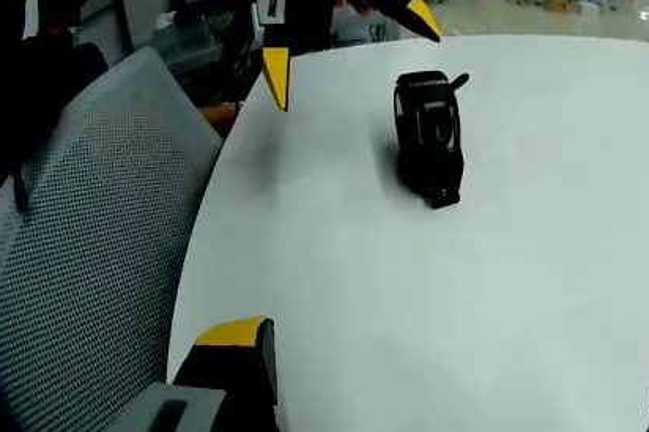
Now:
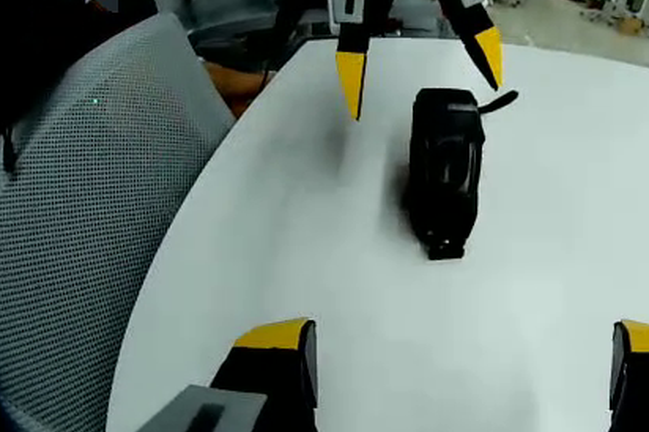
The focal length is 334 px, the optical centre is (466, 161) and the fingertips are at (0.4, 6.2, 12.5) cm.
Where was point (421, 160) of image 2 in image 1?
[412, 128]
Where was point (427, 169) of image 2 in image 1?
[420, 134]
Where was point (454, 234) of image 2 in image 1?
[449, 183]
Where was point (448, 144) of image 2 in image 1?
[433, 109]
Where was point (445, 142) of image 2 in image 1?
[431, 108]
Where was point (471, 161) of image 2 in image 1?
[454, 122]
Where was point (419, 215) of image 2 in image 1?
[416, 177]
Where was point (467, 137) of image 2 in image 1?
[447, 103]
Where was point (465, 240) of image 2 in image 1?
[458, 187]
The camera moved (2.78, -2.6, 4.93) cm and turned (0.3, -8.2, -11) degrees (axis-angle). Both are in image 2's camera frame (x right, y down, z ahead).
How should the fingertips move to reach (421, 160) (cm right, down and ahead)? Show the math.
Same point in image 1: (412, 128)
Lens distortion: small
Without the rotation = (412, 128) rotated by (-0.3, 8.2, 11) degrees = (467, 125)
Parallax in x = 467 - 421 = 46 px
Pixels from centre = 467 - 466 = 1 px
Depth = (focal length · move right - pixels from centre · move ahead) / parallax = (334 · 2.78 - 1 · 4.93) / 46 = (928.52 - 4.93) / 46 = 923.59 / 46 = 20.1 cm
Right of the camera = (x - centre x) · depth / focal length = (421 - 466) · 20.1 / 334 = -2.7 cm
Down from the camera = (y - centre y) · depth / focal length = (160 - 161) · 20.1 / 334 = -0.1 cm
Offset = (right, down, depth) - fingertips = (-2.7, -0.1, 20.1) - (0.4, 6.2, 12.5) = (-3.1, -6.3, 7.6) cm
Between the fingers? no
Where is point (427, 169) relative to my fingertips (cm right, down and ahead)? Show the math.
Same point in image 1: (420, 134)
Lens distortion: small
Without the rotation = (420, 134) rotated by (-0.3, 8.2, 11) degrees = (474, 132)
Parallax in x = 474 - 427 = 47 px
Pixels from centre = 474 - 466 = 8 px
Depth = (focal length · move right - pixels from centre · move ahead) / parallax = (334 · 2.78 - 8 · 4.93) / 47 = (928.52 - 39.44) / 47 = 889.08 / 47 = 18.9 cm
Right of the camera = (x - centre x) · depth / focal length = (427 - 466) · 18.9 / 334 = -2.2 cm
Down from the camera = (y - centre y) · depth / focal length = (169 - 161) · 18.9 / 334 = 0.5 cm
Offset = (right, down, depth) - fingertips = (-2.2, 0.5, 18.9) - (0.4, 6.2, 12.5) = (-2.6, -5.7, 6.4) cm
Between the fingers? no
